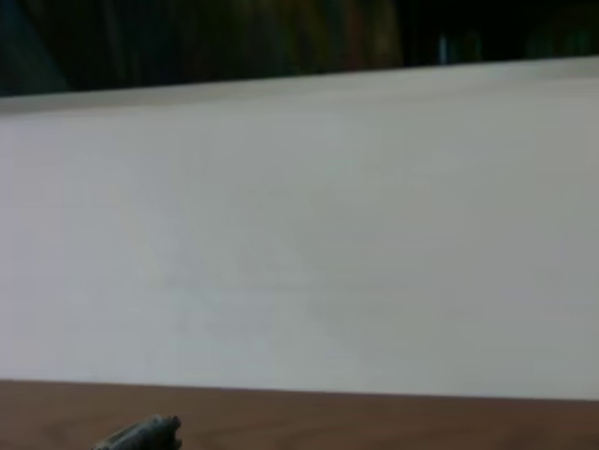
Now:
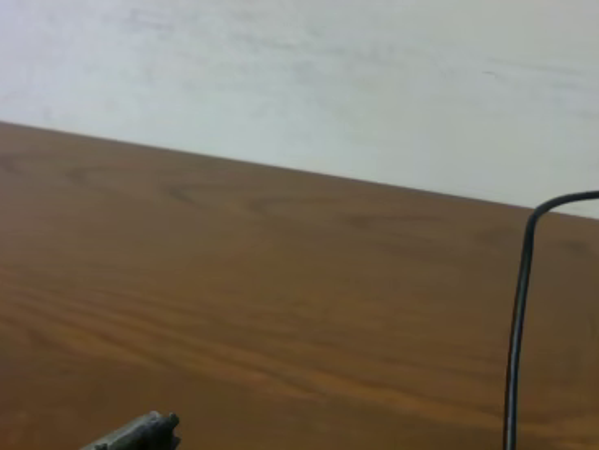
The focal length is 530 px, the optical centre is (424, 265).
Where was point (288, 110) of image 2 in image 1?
[307, 341]
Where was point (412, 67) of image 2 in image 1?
[414, 290]
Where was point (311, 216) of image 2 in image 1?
[337, 448]
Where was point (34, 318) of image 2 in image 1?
out of view
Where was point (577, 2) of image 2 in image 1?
[552, 216]
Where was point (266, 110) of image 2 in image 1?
[286, 344]
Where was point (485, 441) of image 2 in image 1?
out of view
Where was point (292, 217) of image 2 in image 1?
out of view
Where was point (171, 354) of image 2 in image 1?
out of view
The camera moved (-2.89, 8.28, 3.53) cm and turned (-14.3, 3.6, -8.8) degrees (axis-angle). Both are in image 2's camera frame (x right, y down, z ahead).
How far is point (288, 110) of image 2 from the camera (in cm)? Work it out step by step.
In image 1: (307, 341)
Lens distortion: small
With the camera's turn undone = (307, 341) rotated by (14.3, -3.6, 8.8) degrees = (271, 187)
Parallax in y = 187 - 110 = 77 px
Pixels from centre = 187 - 265 = -78 px
Depth = (focal length · move down - pixels from centre · move ahead) / parallax = (530 · 8.28 - (-78) · 3.53) / 77 = (4388.4 - (-275.34)) / 77 = 4663.74 / 77 = 60.6 cm
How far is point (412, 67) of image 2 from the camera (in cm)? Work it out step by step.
In image 1: (414, 290)
Lens distortion: small
With the camera's turn undone = (414, 290) rotated by (14.3, -3.6, 8.8) degrees = (387, 152)
Parallax in y = 152 - 67 = 85 px
Pixels from centre = 152 - 265 = -113 px
Depth = (focal length · move down - pixels from centre · move ahead) / parallax = (530 · 8.28 - (-113) · 3.53) / 85 = (4388.4 - (-398.89)) / 85 = 4787.29 / 85 = 56.3 cm
